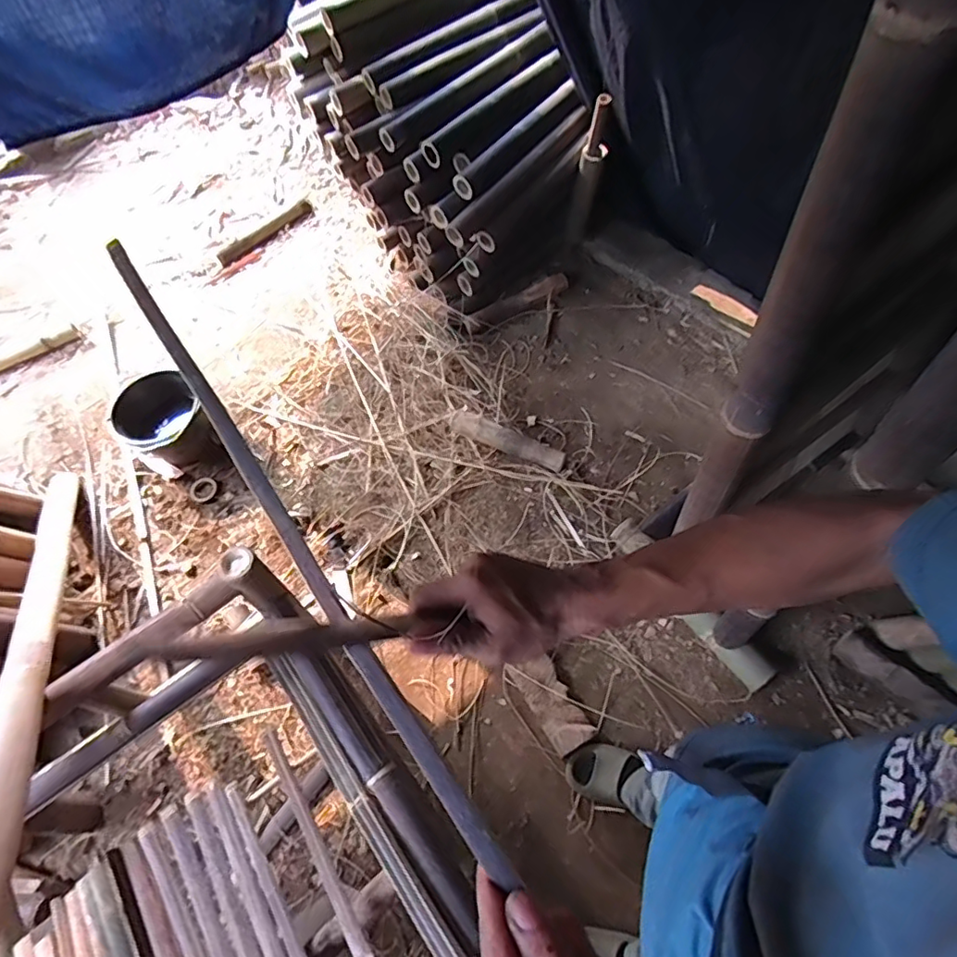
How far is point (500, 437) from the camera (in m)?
1.674
